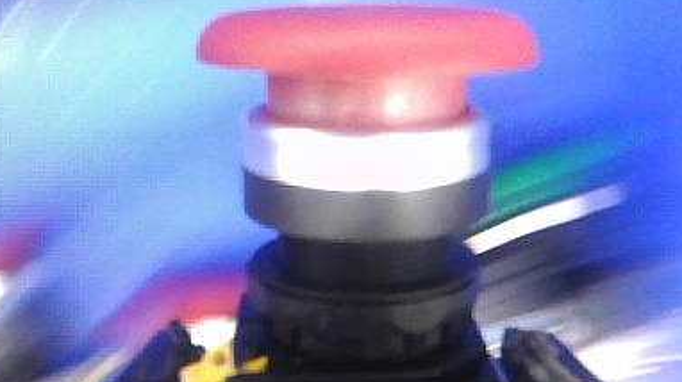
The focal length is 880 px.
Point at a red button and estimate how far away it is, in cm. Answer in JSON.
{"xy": [368, 45], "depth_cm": 9.8}
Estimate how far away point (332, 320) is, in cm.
10.3
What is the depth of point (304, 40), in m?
0.099
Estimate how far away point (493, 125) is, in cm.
26.5
